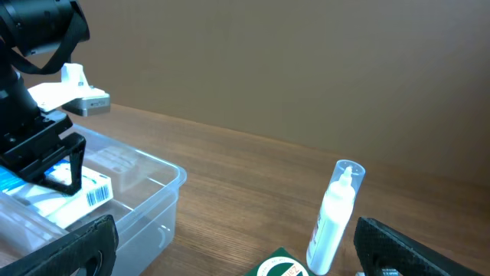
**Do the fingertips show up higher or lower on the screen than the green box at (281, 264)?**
higher

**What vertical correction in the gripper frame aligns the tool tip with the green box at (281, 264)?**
17cm down

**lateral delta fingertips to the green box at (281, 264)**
4cm to the right

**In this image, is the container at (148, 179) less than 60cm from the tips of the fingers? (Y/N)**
Y

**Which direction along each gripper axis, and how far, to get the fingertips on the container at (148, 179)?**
12cm to the left, 11cm down, 20cm forward

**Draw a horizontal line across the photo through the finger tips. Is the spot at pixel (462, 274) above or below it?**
below

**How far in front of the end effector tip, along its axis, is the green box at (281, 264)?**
about 12cm

